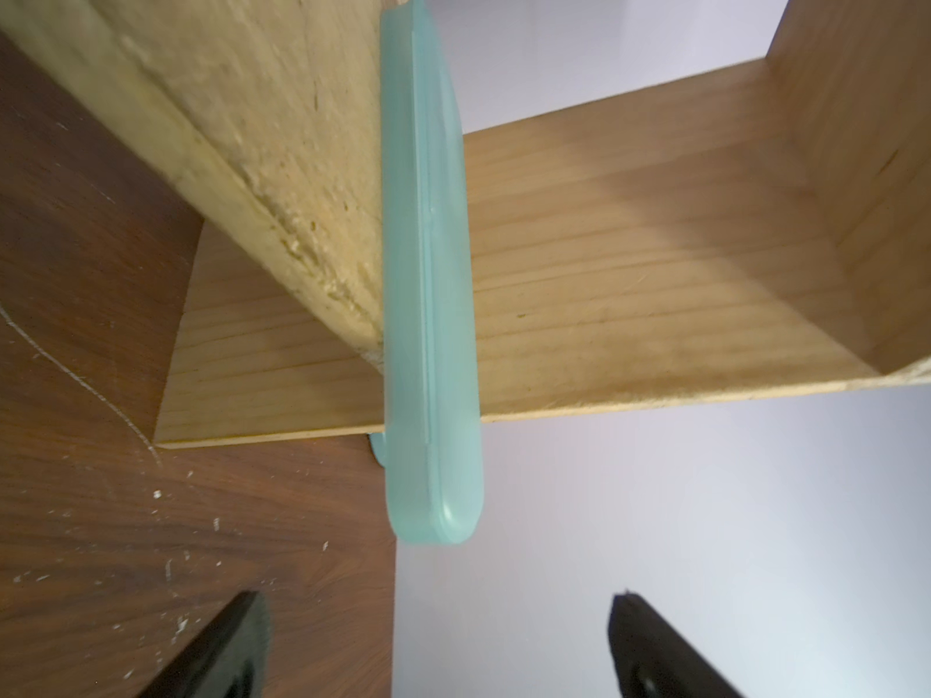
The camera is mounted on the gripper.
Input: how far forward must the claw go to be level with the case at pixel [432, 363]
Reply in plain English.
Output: The axial distance from the jaws to the case at pixel [432, 363] is 6.0 cm.
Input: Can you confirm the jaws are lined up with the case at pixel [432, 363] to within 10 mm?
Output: No.
